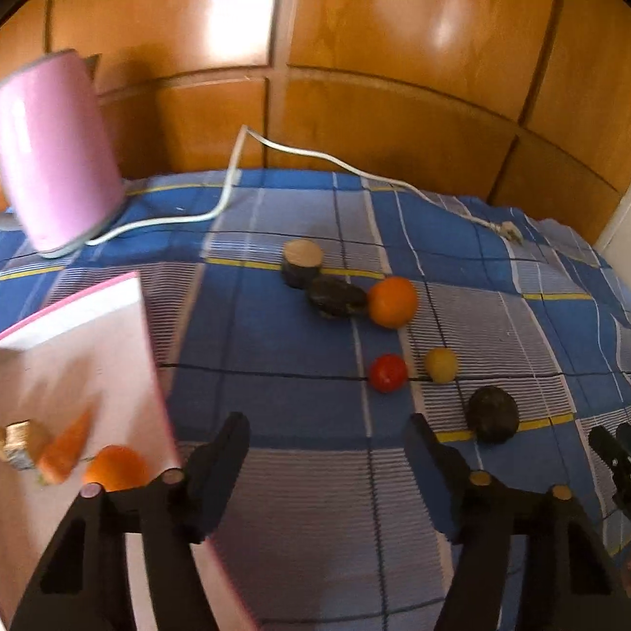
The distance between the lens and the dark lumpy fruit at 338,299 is 21 centimetres.
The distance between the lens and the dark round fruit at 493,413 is 17 centimetres.
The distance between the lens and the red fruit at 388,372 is 19 centimetres.
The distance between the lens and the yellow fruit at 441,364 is 20 centimetres.
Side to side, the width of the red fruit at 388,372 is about 3 centimetres.
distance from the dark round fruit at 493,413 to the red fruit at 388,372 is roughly 8 centimetres
